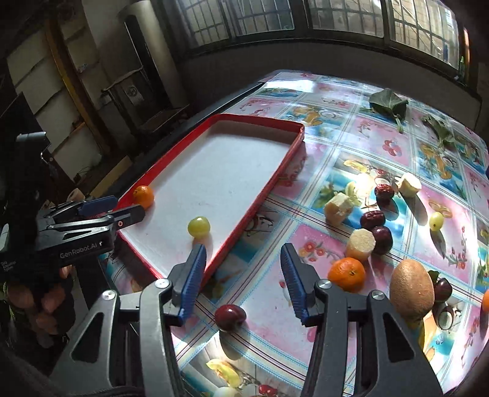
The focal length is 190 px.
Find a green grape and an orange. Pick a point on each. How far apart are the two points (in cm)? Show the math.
Green grape: pixel (198, 227), depth ~ 20.3 cm
Orange: pixel (143, 196), depth ~ 25.8 cm
Offset across the image ~ 10.8 cm
Depth offset = 25.8 - 20.3 = 5.5 cm
Straight-line distance = sqrt(offset across the image**2 + depth offset**2) = sqrt(10.8**2 + 5.5**2) = 12.1 cm
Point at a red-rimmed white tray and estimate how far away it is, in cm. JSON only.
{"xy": [253, 210], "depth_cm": 20.8}
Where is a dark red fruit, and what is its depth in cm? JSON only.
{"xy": [229, 318], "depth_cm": 13.6}
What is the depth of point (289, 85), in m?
0.476
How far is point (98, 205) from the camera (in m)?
0.170
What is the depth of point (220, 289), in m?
0.176
